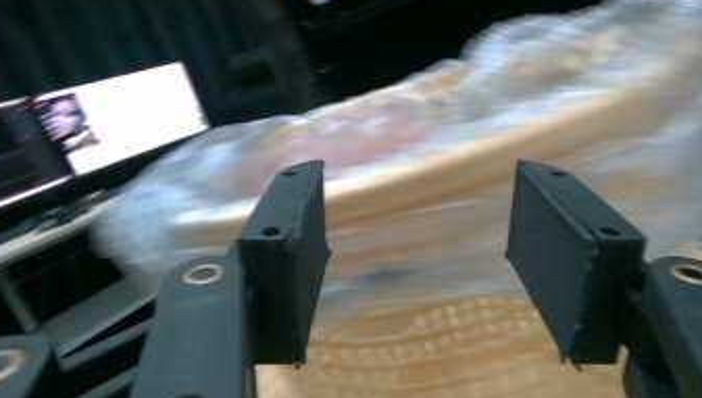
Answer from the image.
Prompt: Figure out whether the spot at (273, 213) or the spot at (57, 319) is nearer the camera.
Response: It's the spot at (273, 213).

Prompt: I want to know how far the spot at (221, 284) is from the camera.
Response: 0.07 m from the camera.

Prompt: Please compute the straight-line distance between the spot at (221, 284) and the spot at (151, 128).
Response: About 2.15 m, straight-line.

Prompt: I'd like to know which is nearer the camera: the spot at (315, 90) or the spot at (32, 63).
Response: It looks like the spot at (315, 90) is nearer.

Prompt: Distance of the spot at (61, 36) from the lens?
Response: That's 1.96 m.

Prompt: In this picture, how far from the camera is the spot at (151, 128)?
Response: Around 2.02 m.

